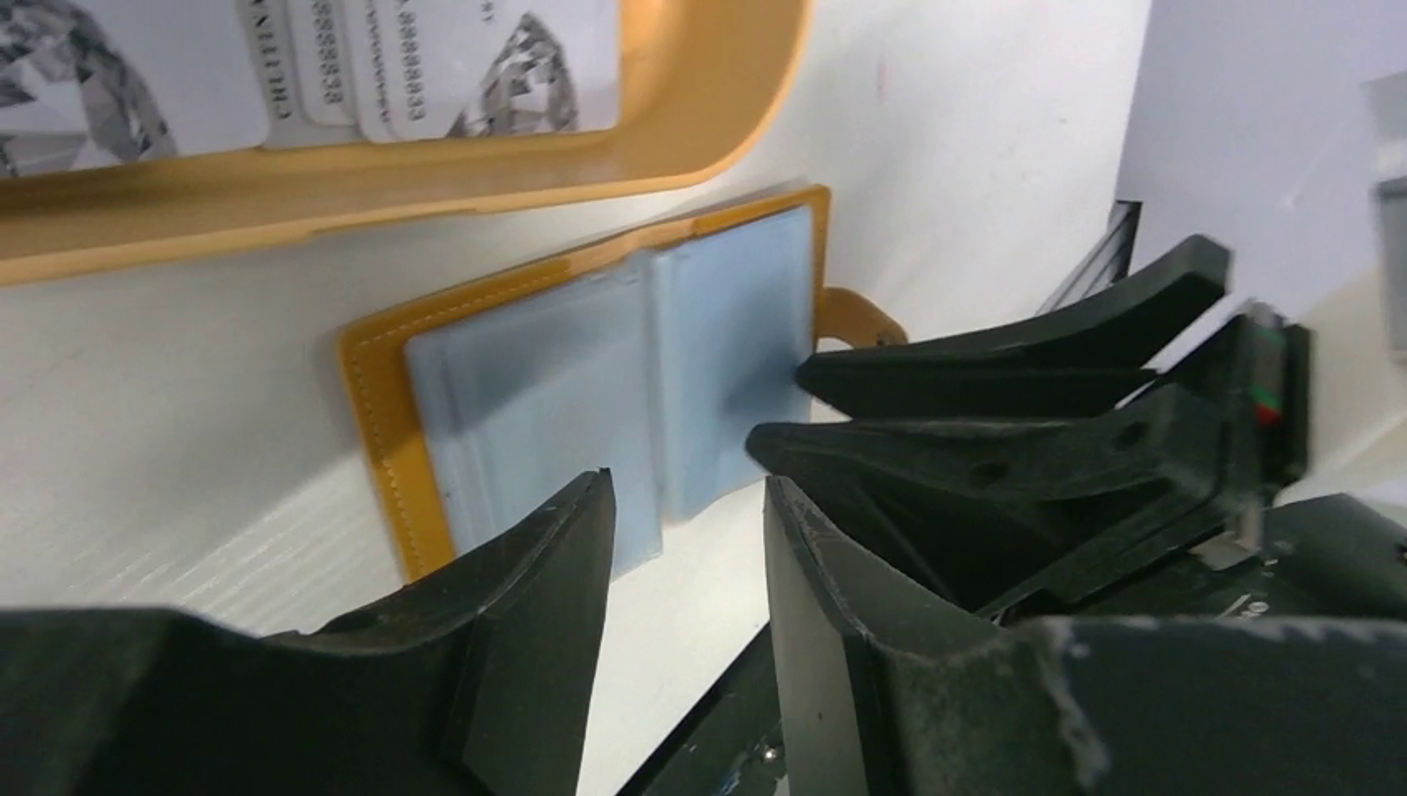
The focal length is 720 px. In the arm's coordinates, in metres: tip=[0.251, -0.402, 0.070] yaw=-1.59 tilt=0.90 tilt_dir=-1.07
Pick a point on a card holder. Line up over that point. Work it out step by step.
Card holder: pixel (608, 357)
Where the gripper would land: (532, 400)
Error right in the image ≈ 0.024 m
Error up in the image ≈ 0.004 m
Image right, in the arm's axes = (cos(yaw), sin(yaw)) = (cos(-1.59), sin(-1.59)) = (-0.019, -1.000)
Image up, in the arm's axes = (-sin(yaw), cos(yaw)) = (1.000, -0.019)
Move = error right * image right + error up * image up = 0.024 * (-0.019, -1.000) + 0.004 * (1.000, -0.019) = (0.004, -0.024) m
New position = tip + move = (0.251, -0.402) + (0.004, -0.024) = (0.255, -0.426) m
Distance to move = sqrt(0.004^2 + (-0.024)^2) = 0.024 m
Lined up before the move (within 0.02 m)? 0.024 >= 0.02, so no
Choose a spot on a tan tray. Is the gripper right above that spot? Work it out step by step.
Tan tray: pixel (710, 50)
Where the gripper would land: (532, 400)
Error right in the image ≈ 0.046 m
Error up in the image ≈ 0.080 m
Image right, in the arm's axes = (cos(yaw), sin(yaw)) = (cos(-1.59), sin(-1.59)) = (-0.019, -1.000)
Image up, in the arm's axes = (-sin(yaw), cos(yaw)) = (1.000, -0.019)
Move = error right * image right + error up * image up = 0.046 * (-0.019, -1.000) + 0.080 * (1.000, -0.019) = (0.079, -0.048) m
New position = tip + move = (0.251, -0.402) + (0.079, -0.048) = (0.330, -0.450) m
Distance to move = sqrt(0.079^2 + (-0.048)^2) = 0.092 m
Lined up (within 0.02 m)? 0.092 >= 0.02, so no
